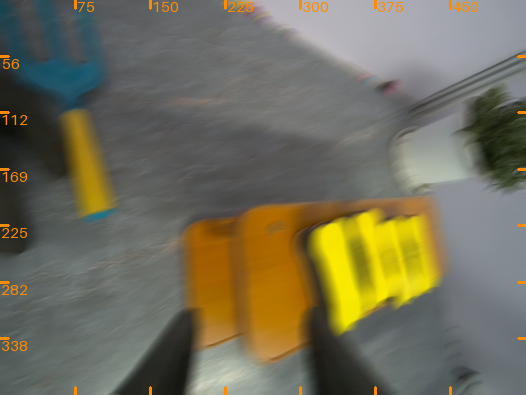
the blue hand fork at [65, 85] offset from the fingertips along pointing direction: 0.18 metres
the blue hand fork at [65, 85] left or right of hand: left
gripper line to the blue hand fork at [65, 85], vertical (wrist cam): up by 0.08 metres
